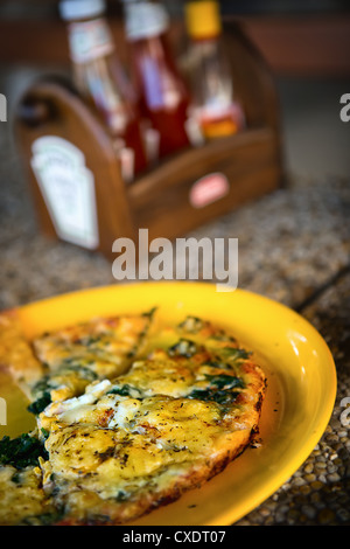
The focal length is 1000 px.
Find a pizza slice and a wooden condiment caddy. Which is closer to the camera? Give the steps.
Pizza slice: pixel (86, 355), depth ≈ 70.3 cm
Wooden condiment caddy: pixel (162, 185), depth ≈ 87.3 cm
Comparison: 70.3 < 87.3
Answer: pizza slice
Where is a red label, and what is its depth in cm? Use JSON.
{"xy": [209, 189], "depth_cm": 91.7}
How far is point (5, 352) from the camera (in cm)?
71.6
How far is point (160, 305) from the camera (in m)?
0.750
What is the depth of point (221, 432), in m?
0.607
